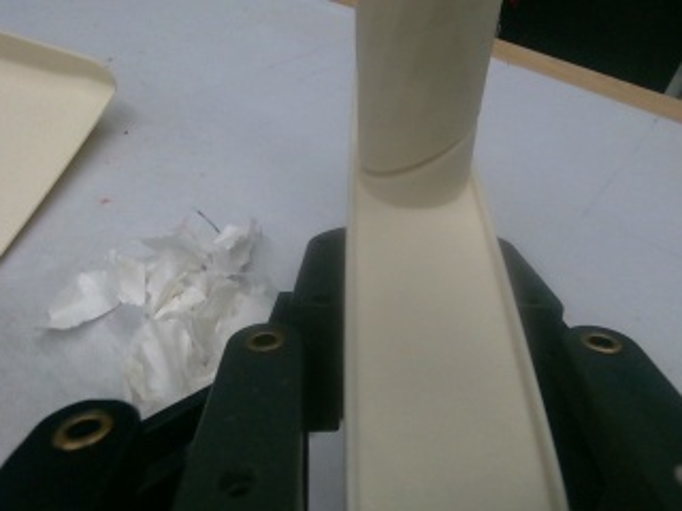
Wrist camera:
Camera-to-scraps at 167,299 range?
17.2 centimetres.

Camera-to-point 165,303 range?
17.2 centimetres.

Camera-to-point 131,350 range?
15.4 centimetres.

